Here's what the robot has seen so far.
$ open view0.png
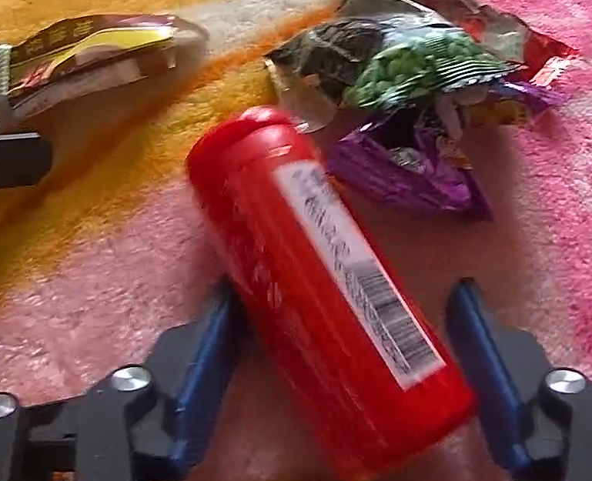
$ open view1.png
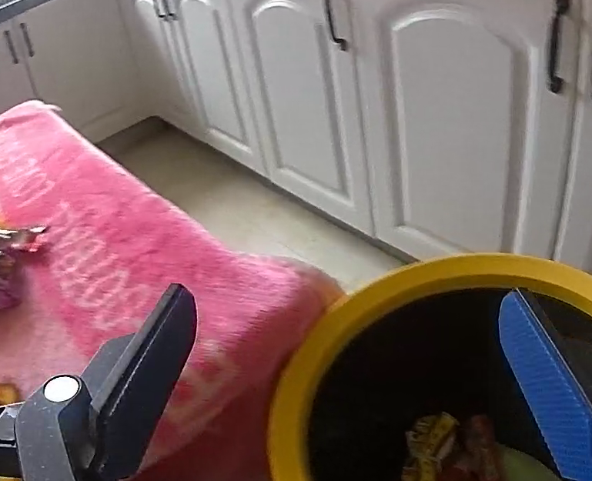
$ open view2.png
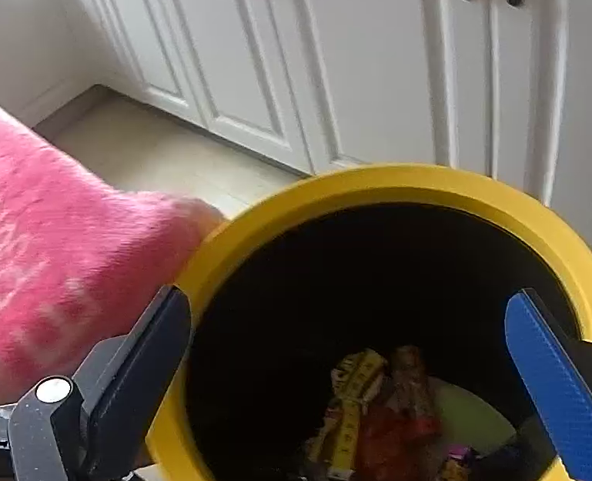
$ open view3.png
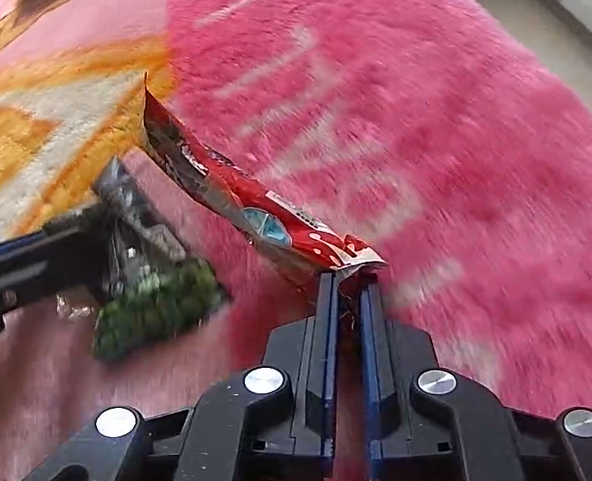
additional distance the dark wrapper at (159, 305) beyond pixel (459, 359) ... 3.0 cm.
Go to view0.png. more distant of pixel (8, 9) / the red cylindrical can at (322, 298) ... Pixel (8, 9).
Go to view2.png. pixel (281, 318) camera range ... 37.3 cm.
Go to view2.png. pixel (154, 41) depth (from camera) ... 112.5 cm.
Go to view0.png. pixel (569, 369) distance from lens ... 7.8 cm.
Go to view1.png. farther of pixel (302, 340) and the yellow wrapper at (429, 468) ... The yellow wrapper at (429, 468).
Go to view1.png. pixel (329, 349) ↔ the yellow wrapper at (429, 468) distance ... 17.7 cm.
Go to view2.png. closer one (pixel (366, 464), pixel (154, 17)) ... Pixel (366, 464).
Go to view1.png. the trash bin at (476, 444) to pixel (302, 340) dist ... 21.8 cm.
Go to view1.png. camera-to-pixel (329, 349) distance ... 32.7 cm.
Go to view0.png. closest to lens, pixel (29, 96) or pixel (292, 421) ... Pixel (292, 421).
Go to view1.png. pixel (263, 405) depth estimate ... 30.9 cm.
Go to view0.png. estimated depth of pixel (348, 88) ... 12.0 cm.
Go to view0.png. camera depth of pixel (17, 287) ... 12.9 cm.
